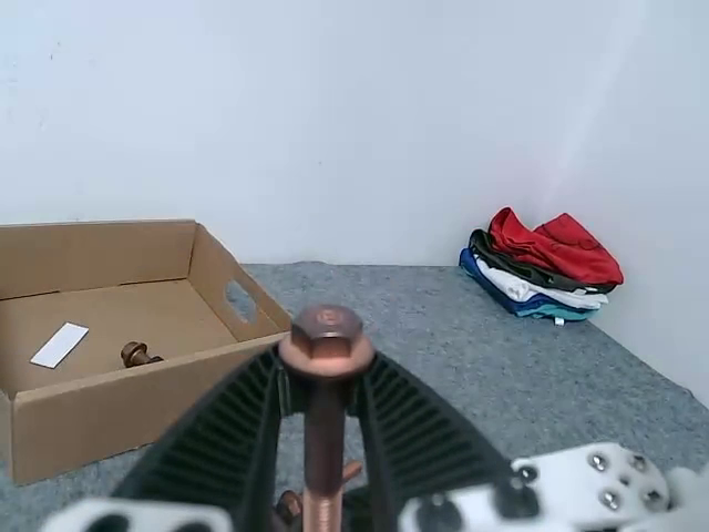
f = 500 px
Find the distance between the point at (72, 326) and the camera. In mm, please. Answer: 399 millimeters
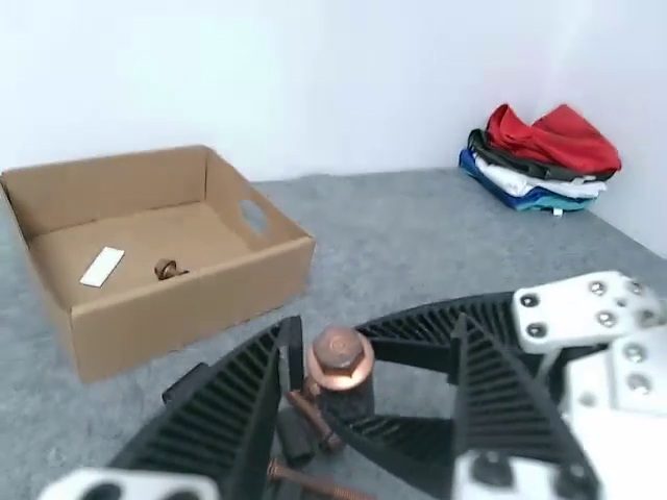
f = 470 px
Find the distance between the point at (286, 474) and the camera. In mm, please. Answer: 286 millimeters
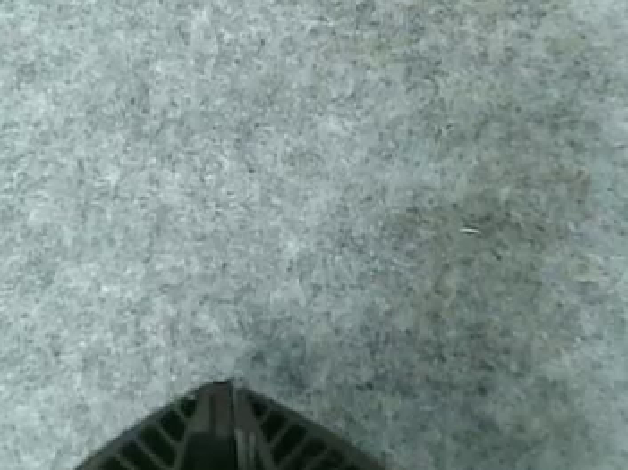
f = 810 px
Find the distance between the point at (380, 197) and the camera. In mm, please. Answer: 172 millimeters
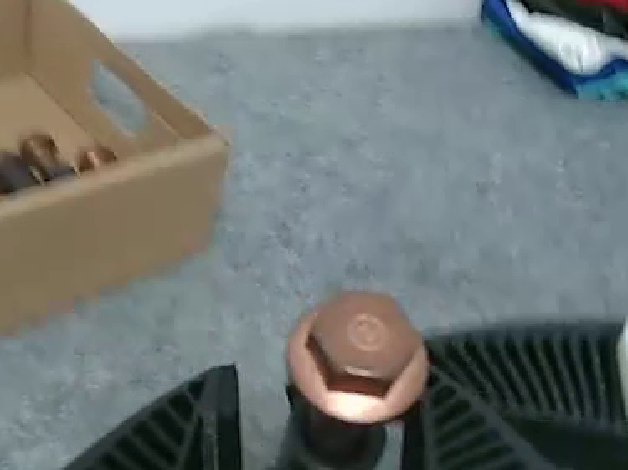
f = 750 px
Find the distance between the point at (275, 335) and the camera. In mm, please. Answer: 356 millimeters
